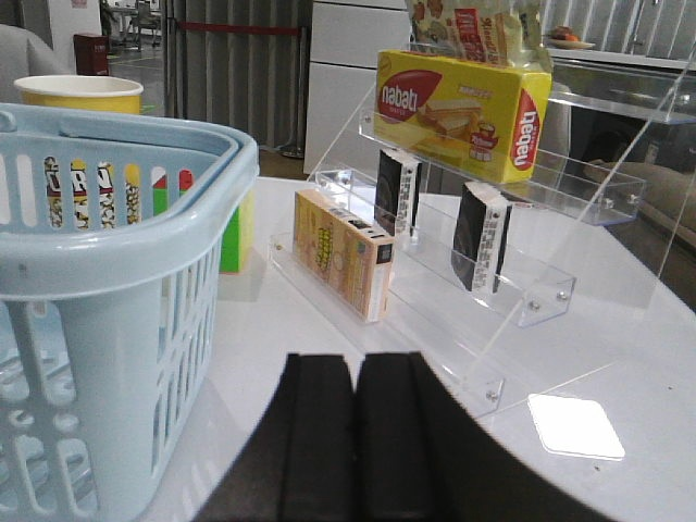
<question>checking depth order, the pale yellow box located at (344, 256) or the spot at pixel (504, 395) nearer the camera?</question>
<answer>spot at pixel (504, 395)</answer>
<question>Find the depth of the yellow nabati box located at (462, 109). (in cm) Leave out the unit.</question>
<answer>47.5</answer>
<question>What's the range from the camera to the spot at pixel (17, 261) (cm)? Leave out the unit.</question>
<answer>17.8</answer>
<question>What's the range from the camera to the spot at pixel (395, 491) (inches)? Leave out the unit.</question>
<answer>3.1</answer>
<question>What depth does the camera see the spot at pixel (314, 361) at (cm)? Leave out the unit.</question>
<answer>10.9</answer>
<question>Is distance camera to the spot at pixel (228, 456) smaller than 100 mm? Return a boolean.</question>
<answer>false</answer>
